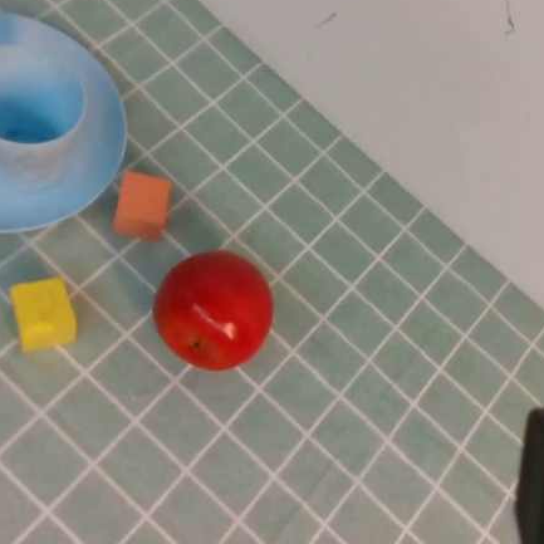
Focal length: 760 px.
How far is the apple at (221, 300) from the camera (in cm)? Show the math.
Actual span ≈ 8.0 cm
Edges: (179, 356), (250, 264)
Span in pixels = √((250 − 179)² + (356 − 264)²) = 116 px
Depth = focal length × actual span / span in pixels = 760 × 8.0 / 116 = 52.4 cm
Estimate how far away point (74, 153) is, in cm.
57.3
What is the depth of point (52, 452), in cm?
50.2
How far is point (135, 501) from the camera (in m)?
0.506
